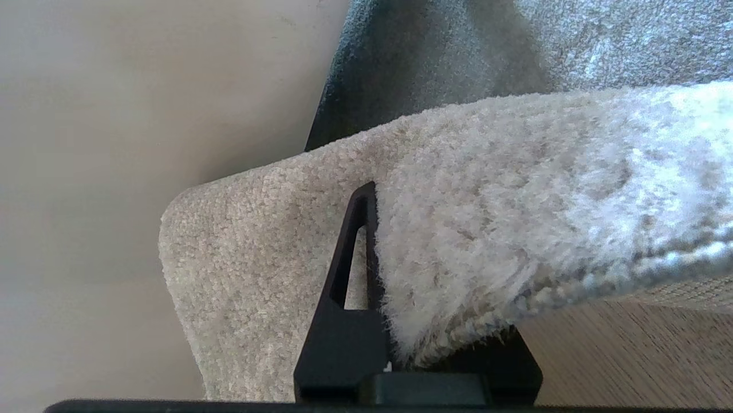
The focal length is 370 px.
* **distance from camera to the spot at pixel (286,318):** 16.0 cm.
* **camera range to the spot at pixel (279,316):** 16.3 cm.
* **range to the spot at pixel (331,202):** 15.9 cm.
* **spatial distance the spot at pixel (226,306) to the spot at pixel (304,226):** 6.1 cm.
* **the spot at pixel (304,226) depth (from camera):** 16.6 cm.
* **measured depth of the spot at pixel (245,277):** 18.0 cm.
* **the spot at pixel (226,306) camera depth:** 18.3 cm.
